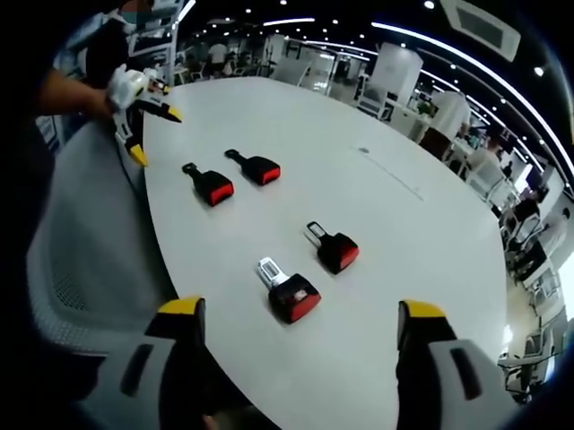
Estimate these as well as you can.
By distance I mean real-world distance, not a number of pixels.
Kindly provide the distance between pixel column 294, row 136 and pixel column 220, row 176. Round it. Answer: Approximately 31 cm.
Kindly provide the distance between pixel column 246, row 266 and pixel column 389, row 88. Round it. Answer: Approximately 489 cm.
Kindly provide the distance between pixel column 412, row 216 and pixel column 206, row 251. Round it. Answer: Approximately 43 cm.
Looking at this photo, what's the depth of pixel column 389, row 88? Round it. Answer: About 321 cm from the camera.
Which object lies further away from the lens, pixel column 294, row 136 or pixel column 412, row 216? Answer: Pixel column 294, row 136 is the more distant one.
Okay, pixel column 246, row 266 versus pixel column 220, row 176: which one's closer to the camera? Answer: Looks like pixel column 246, row 266.
How far does the camera sit from pixel column 206, row 251? Round it. Answer: Its depth is about 24 cm.
What's the distance from my viewpoint to pixel column 150, row 208? Round it. Answer: I'd estimate 27 cm.
